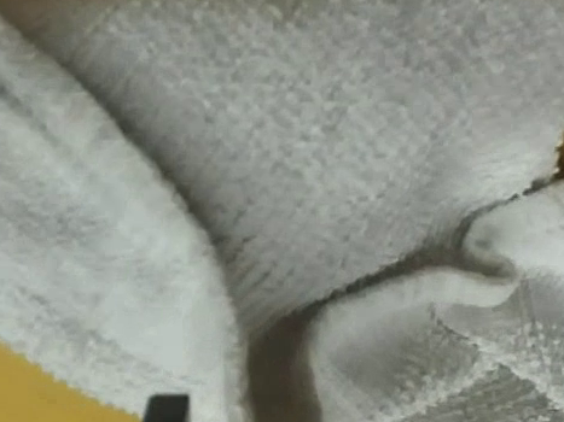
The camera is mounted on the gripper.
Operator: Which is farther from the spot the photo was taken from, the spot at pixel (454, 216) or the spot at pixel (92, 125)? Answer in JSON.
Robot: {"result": "spot at pixel (454, 216)"}
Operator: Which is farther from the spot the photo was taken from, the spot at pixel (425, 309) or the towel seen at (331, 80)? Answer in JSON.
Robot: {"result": "spot at pixel (425, 309)"}
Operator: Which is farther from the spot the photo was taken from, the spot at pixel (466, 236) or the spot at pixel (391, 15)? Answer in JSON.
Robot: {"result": "spot at pixel (466, 236)"}
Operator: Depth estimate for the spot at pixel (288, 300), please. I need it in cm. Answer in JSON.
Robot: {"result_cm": 21.8}
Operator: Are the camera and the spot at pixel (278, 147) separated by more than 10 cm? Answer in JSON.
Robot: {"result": true}
